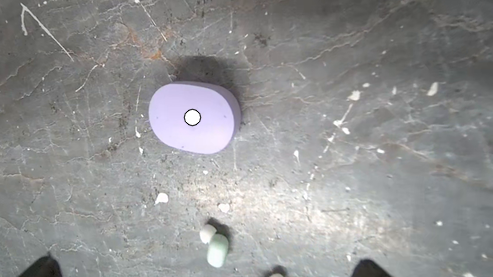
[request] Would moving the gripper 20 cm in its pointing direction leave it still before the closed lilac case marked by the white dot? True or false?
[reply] False.
